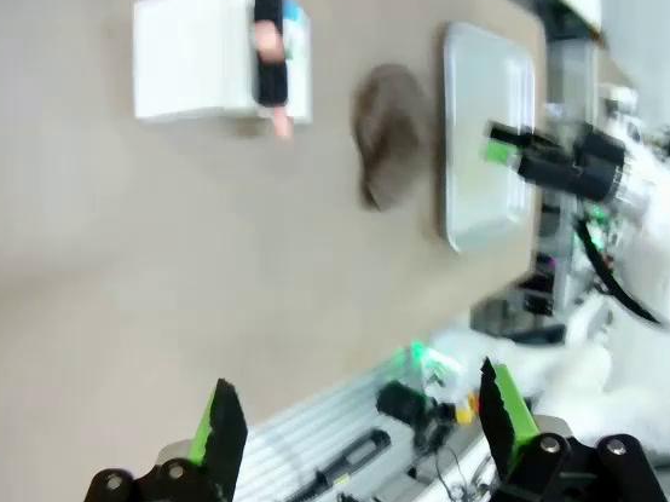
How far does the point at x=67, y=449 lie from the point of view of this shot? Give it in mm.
approx. 324 mm

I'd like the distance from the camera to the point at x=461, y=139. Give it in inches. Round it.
approx. 27 in

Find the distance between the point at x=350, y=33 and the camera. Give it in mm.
approx. 475 mm

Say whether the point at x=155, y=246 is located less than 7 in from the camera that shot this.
nope

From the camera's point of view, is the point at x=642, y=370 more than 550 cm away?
nope

